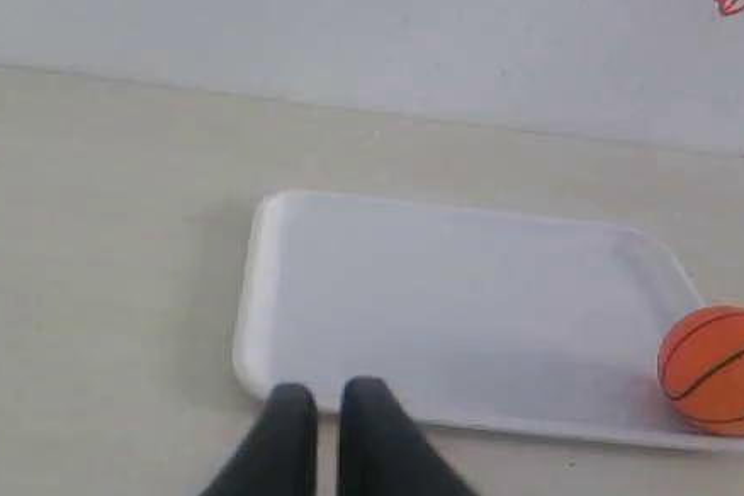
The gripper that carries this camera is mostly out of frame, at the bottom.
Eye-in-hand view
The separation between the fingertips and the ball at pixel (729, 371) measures 306 millimetres.
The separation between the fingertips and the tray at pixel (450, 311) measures 348 millimetres.
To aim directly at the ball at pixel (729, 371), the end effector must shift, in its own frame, down.
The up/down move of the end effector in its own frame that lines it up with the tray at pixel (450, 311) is 119 millimetres down.
